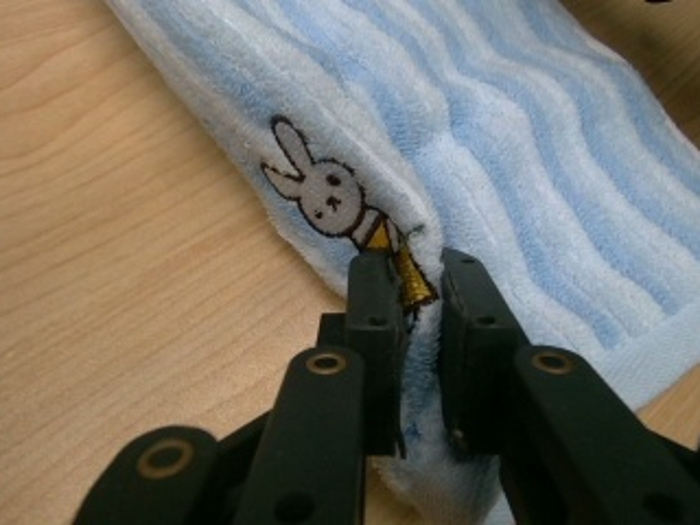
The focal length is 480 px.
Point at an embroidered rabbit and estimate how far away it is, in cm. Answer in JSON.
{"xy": [320, 187], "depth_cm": 9.8}
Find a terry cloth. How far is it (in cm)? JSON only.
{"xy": [429, 125], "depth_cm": 13.2}
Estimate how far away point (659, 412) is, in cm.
11.4
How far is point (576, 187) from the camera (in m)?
0.129
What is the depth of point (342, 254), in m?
0.099
